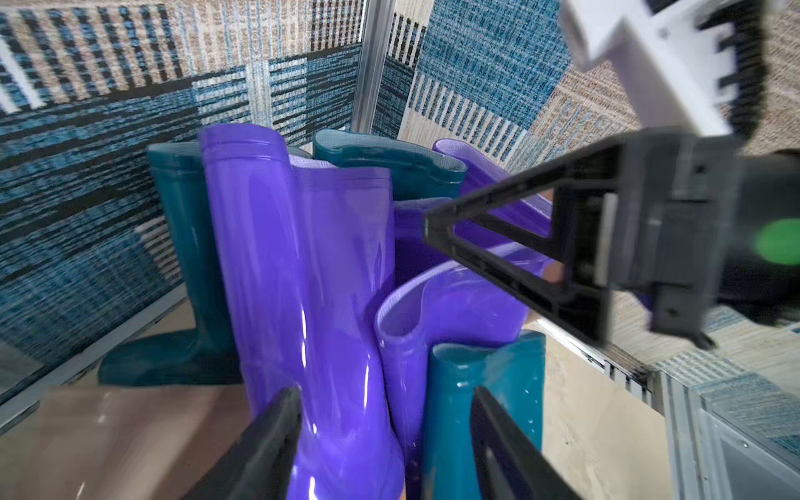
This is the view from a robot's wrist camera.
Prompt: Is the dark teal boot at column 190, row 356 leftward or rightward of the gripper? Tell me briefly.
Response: Should be left.

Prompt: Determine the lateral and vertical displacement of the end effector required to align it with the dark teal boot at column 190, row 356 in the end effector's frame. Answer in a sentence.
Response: The gripper should go 8.4in to the left and 6.0in down.

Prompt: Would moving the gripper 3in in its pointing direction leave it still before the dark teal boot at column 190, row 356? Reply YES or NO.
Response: YES

